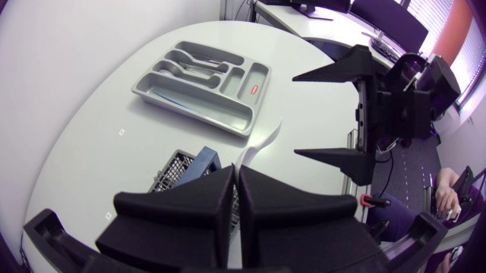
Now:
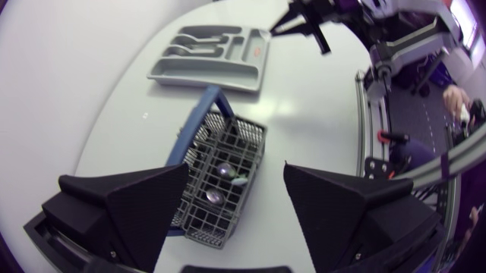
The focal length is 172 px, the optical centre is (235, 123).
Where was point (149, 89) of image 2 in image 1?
[131, 103]
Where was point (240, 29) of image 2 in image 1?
[242, 59]
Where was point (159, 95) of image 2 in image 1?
[139, 113]
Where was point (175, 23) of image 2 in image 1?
[175, 33]
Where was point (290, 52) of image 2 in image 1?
[288, 96]
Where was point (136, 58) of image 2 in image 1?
[126, 61]
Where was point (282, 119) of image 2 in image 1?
[267, 171]
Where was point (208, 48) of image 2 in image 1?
[203, 73]
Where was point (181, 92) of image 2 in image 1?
[164, 117]
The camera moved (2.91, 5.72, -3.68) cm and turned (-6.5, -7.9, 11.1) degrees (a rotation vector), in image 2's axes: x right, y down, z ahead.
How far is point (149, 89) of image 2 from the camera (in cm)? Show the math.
Match in image 1: (131, 103)
Lens distortion: too large to triangulate
Estimated depth ≈ 53.5 cm
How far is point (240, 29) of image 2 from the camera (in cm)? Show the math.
Match in image 1: (242, 59)
Lens distortion: too large to triangulate
Estimated depth ≈ 55.5 cm
